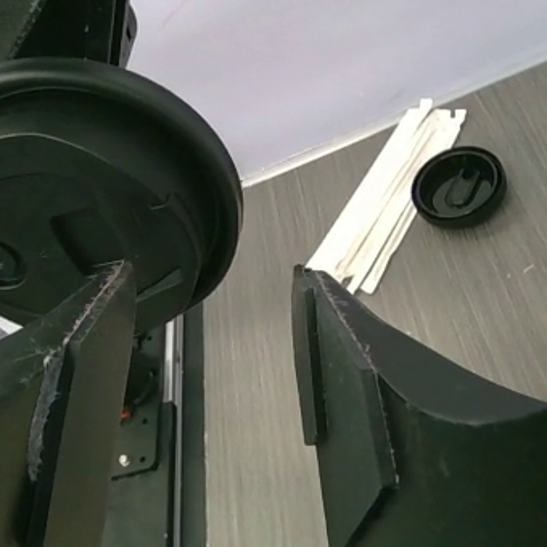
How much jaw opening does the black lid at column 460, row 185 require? 3.5 in
